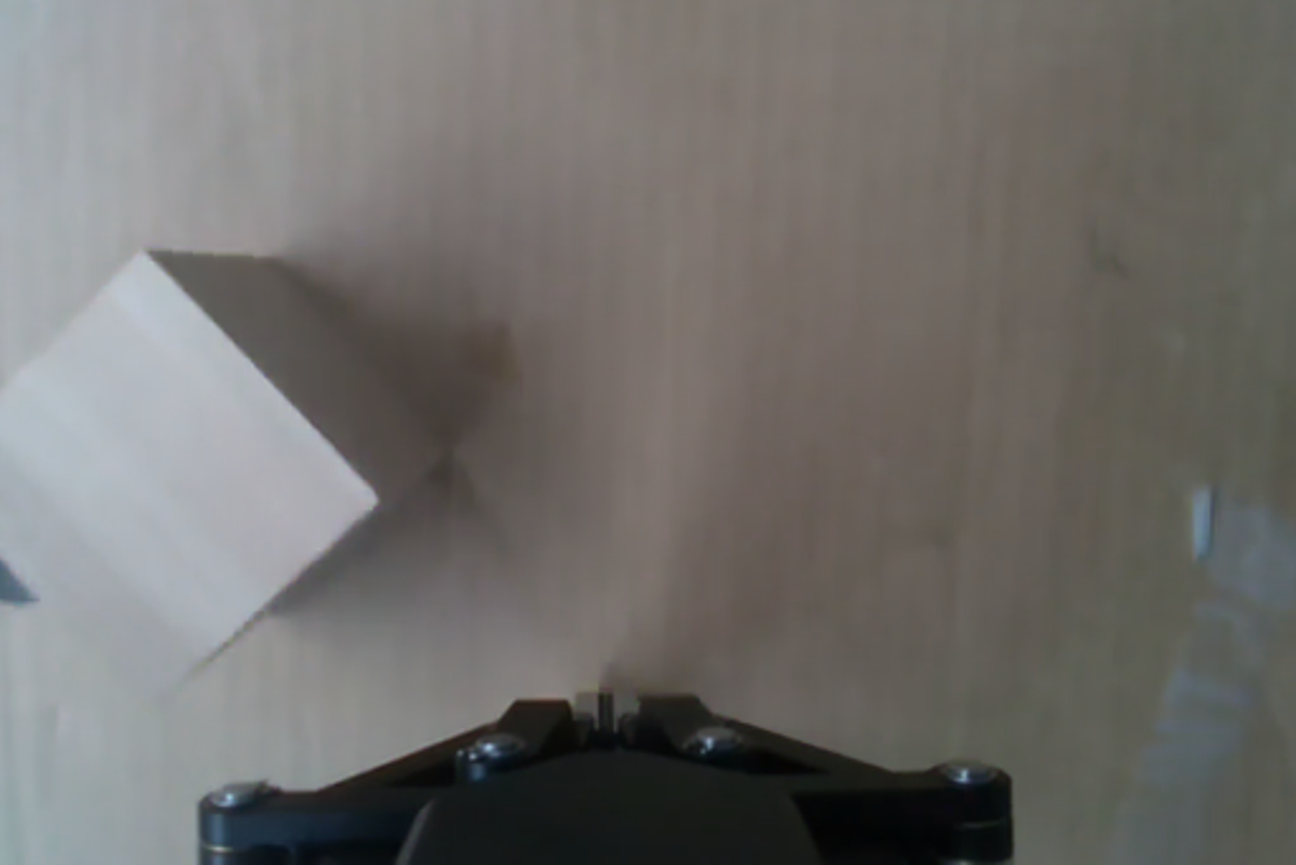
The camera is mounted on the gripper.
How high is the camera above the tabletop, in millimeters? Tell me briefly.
It's 255 mm up.
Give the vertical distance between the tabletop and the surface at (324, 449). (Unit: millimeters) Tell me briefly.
Its height is 61 mm.
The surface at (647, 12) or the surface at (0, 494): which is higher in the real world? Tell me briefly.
It's the surface at (0, 494).
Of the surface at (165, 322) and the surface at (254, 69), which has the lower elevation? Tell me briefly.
It's the surface at (254, 69).
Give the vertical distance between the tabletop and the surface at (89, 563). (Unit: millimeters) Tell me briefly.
Its height is 60 mm.
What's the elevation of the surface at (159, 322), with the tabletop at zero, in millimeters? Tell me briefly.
It's 60 mm up.
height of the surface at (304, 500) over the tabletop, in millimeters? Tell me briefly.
Its height is 61 mm.
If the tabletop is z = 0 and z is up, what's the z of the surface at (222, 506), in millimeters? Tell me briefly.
Its height is 61 mm.
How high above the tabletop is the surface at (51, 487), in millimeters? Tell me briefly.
It's 60 mm up.
